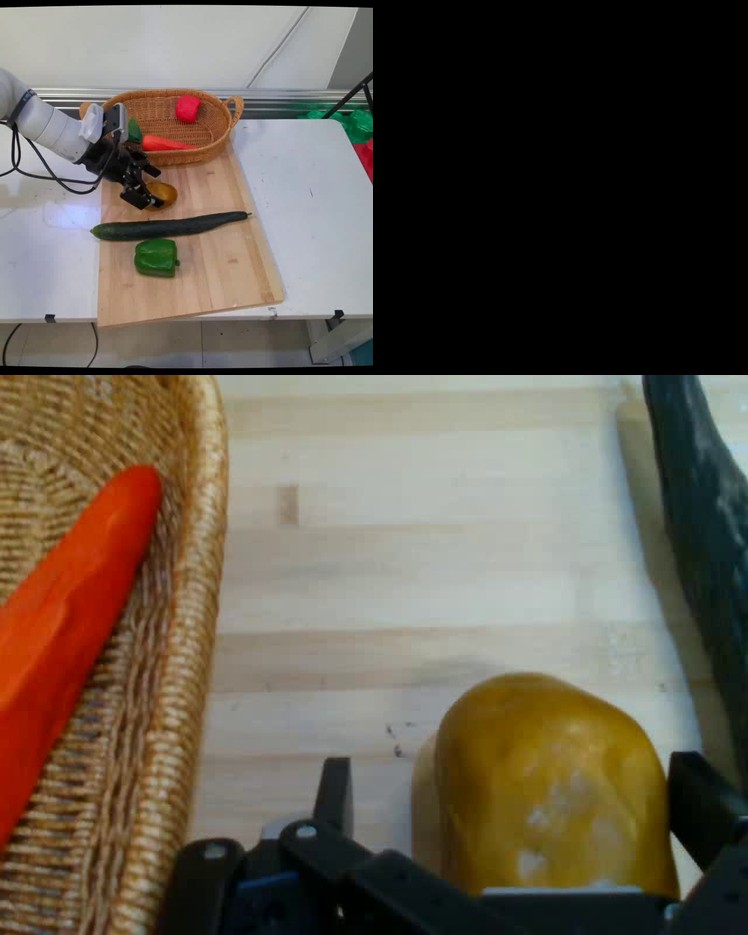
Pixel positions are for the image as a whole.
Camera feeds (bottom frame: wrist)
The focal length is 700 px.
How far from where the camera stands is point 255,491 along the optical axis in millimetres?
292

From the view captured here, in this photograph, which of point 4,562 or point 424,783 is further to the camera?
point 4,562

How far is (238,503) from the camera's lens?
290mm

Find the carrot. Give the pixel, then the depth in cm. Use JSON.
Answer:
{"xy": [70, 620], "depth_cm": 22.5}

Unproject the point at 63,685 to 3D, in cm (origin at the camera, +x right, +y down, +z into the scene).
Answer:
(-9.8, 1.0, 22.4)

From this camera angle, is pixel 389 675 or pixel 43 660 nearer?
pixel 43 660

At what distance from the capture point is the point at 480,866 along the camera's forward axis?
0.592 ft

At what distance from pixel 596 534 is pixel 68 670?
198 millimetres

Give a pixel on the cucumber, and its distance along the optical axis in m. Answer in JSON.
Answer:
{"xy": [708, 528], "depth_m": 0.245}

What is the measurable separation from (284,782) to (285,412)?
0.554ft

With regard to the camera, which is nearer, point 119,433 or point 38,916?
point 38,916

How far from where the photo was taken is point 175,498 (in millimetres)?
254

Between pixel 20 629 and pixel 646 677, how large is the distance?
0.206 m

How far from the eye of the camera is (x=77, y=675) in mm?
229

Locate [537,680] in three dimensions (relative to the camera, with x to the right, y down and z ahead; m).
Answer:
(0.048, 0.008, 0.207)

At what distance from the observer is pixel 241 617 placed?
0.868 feet

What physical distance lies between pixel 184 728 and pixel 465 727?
0.268 feet

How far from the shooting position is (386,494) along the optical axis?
291 mm

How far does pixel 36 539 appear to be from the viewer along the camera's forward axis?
0.896ft
